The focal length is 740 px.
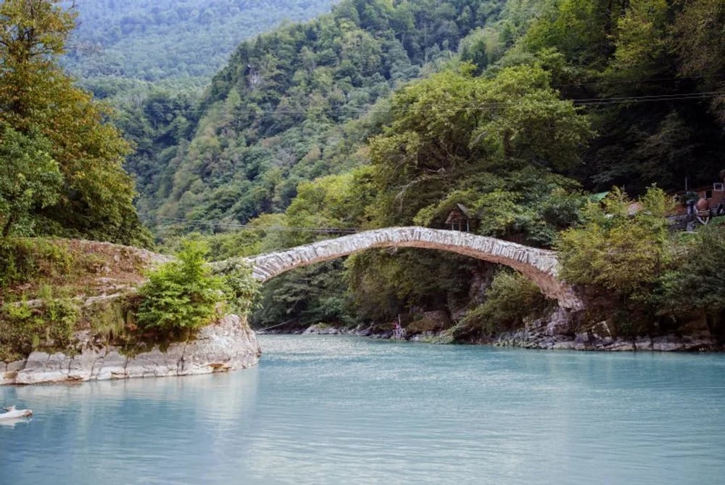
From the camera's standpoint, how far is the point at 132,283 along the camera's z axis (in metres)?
16.1

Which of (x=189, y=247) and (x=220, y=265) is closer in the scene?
(x=189, y=247)

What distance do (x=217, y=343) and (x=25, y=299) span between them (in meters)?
4.12

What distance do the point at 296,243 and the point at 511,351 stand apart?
2824 centimetres

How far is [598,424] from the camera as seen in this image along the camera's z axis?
9266 mm

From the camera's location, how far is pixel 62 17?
820 inches

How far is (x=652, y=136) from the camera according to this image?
31.6 m

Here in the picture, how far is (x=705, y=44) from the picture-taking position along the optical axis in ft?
90.0

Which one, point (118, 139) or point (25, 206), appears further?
point (118, 139)

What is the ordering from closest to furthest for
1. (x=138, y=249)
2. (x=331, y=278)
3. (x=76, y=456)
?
(x=76, y=456)
(x=138, y=249)
(x=331, y=278)

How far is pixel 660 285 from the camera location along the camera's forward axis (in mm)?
22234

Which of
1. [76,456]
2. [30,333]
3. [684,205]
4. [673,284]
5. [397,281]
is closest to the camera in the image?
[76,456]

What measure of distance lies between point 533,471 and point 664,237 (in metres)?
17.8

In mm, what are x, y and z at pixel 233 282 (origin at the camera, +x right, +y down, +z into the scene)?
(-3230, 992, 18609)

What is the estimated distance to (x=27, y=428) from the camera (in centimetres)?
893

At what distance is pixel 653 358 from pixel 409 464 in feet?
48.8

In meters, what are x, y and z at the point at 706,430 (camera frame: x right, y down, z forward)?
(4.05, 2.21, 8.73)

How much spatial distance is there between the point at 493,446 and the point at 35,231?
15.9m

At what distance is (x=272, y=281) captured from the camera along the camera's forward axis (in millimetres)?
56844

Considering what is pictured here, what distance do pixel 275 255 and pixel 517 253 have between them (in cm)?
866

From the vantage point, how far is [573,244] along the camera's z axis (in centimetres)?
2470

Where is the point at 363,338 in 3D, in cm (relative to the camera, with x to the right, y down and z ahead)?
(6, 534, 4119)
